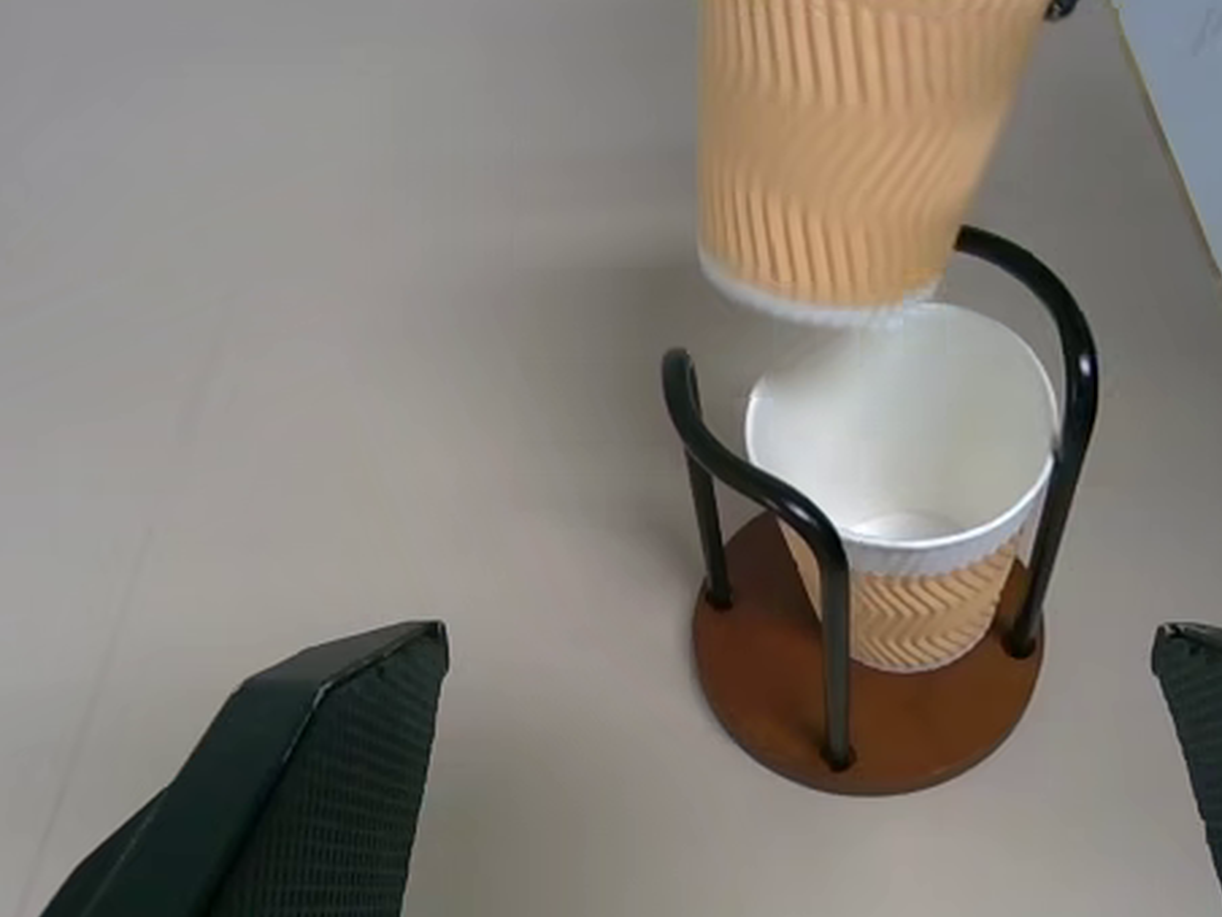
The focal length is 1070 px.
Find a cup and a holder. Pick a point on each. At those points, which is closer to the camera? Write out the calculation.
Cup: pixel (863, 44), depth ≈ 17.7 cm
Holder: pixel (774, 664), depth ≈ 31.5 cm
Depths: 17.7 < 31.5
Closer to the camera: cup
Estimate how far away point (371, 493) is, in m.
0.371
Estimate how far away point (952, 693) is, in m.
0.303
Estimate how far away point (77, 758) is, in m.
0.331
